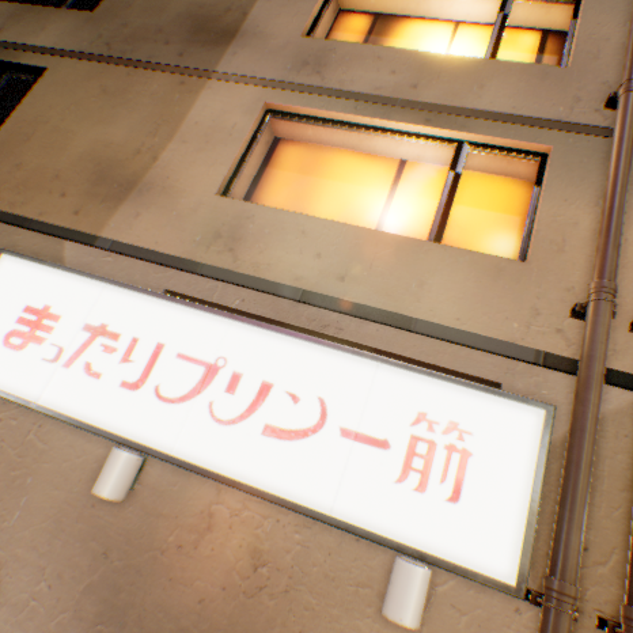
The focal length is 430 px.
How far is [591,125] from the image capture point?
511 centimetres

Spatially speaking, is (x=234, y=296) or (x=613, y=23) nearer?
(x=234, y=296)

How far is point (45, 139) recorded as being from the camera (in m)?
6.41

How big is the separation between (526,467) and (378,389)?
1377 mm

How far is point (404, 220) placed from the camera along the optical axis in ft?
18.5

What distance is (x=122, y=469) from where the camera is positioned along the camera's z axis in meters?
3.83

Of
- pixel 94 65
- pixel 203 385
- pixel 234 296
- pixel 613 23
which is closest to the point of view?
pixel 203 385

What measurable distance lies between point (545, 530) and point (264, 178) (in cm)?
536

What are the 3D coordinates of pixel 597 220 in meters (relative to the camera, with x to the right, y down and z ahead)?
(3.01, -1.02, 4.58)

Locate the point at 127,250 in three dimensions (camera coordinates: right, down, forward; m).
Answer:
(-2.27, -0.79, 5.35)

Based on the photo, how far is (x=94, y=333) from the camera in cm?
465

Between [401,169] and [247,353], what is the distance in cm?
347

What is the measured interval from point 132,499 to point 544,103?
6.41 meters

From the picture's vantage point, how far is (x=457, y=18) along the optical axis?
7.07m

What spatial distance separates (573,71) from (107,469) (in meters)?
6.97

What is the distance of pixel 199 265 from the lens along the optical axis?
5.10 meters

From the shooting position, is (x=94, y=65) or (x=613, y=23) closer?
(x=613, y=23)

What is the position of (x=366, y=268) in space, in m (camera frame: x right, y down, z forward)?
(0.55, -0.52, 4.76)

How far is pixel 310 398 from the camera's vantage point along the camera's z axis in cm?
400

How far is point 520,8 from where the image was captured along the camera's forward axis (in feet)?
21.7

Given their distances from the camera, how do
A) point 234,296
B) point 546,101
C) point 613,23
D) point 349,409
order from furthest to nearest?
point 613,23 → point 546,101 → point 234,296 → point 349,409

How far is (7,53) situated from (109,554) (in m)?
7.99

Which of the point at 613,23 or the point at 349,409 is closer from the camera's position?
the point at 349,409
